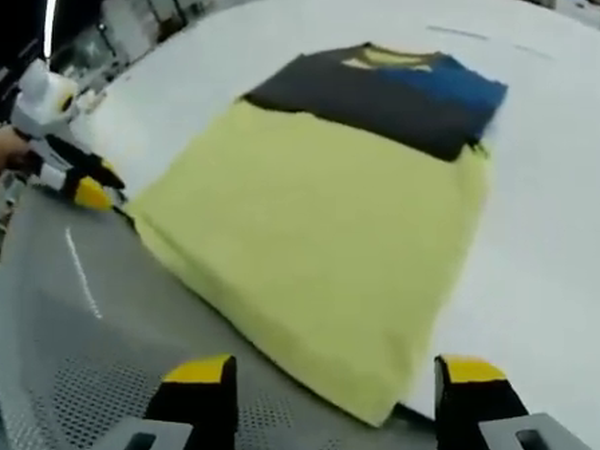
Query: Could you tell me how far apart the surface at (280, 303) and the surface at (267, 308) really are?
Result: 10 millimetres
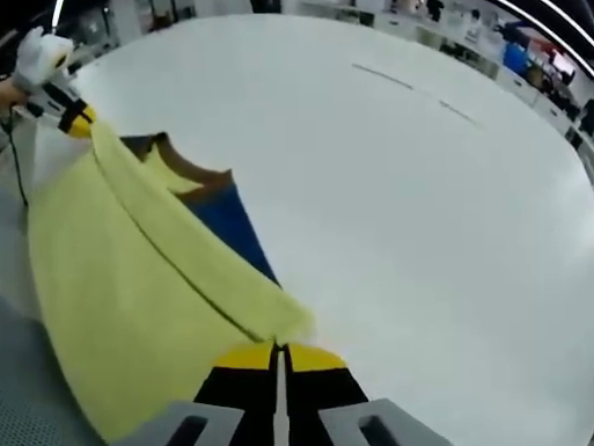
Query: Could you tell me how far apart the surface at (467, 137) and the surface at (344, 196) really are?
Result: 246 millimetres
